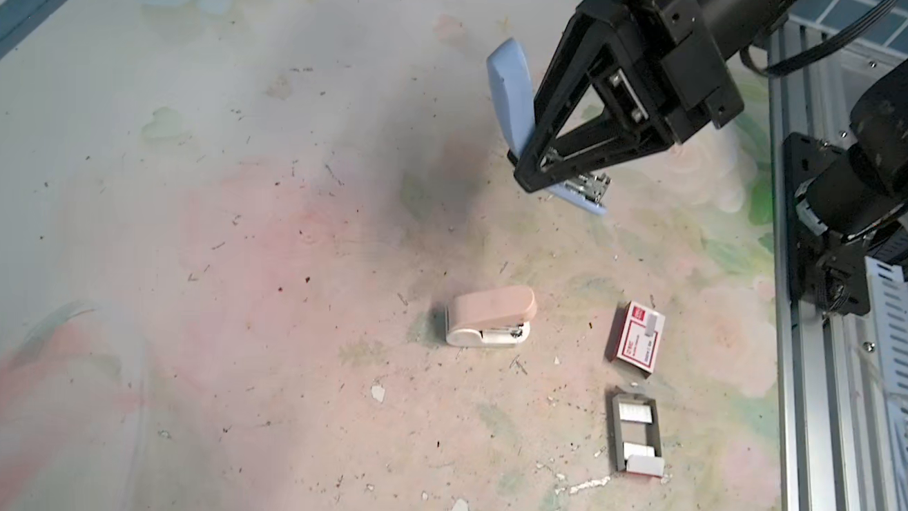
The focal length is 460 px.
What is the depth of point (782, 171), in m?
0.486
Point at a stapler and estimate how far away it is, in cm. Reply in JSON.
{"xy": [489, 317], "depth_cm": 32.2}
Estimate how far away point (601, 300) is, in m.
0.388
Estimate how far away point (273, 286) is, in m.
0.349
